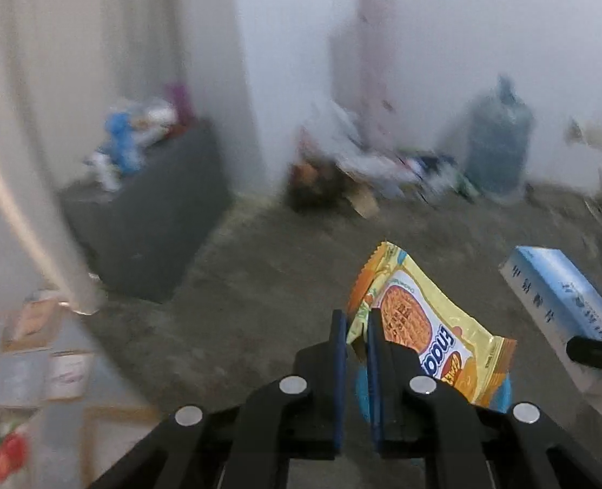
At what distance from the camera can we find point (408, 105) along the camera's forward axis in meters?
1.22

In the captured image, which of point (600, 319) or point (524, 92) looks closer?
point (600, 319)

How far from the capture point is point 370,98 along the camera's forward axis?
119.9 cm

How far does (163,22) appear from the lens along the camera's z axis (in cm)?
97.2

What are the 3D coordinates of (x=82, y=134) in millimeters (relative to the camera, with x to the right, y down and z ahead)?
(-718, -342, 860)

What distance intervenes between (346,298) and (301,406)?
79.4 centimetres

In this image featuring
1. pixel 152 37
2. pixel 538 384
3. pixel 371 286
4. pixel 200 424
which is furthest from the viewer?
pixel 152 37

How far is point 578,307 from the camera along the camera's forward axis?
16.7cm

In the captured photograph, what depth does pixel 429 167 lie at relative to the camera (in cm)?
118.6

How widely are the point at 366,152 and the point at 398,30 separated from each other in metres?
0.52

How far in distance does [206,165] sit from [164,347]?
595 mm

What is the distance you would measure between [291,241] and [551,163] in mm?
1111

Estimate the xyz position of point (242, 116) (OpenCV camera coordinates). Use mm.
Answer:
(-216, -444, 1090)

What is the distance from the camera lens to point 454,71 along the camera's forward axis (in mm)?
1048

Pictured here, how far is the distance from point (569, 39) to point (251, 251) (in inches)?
55.22

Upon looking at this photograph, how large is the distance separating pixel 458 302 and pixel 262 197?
828mm

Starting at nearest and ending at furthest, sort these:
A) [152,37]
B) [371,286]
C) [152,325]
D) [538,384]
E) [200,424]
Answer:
[200,424] < [371,286] < [538,384] < [152,325] < [152,37]

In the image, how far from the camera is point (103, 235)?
784 mm

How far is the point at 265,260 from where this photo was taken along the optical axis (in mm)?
1011

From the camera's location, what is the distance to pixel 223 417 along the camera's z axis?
71mm

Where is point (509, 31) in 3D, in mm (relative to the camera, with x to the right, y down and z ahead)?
(728, -791, 851)

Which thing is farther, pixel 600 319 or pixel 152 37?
pixel 152 37

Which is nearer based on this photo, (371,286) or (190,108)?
(371,286)
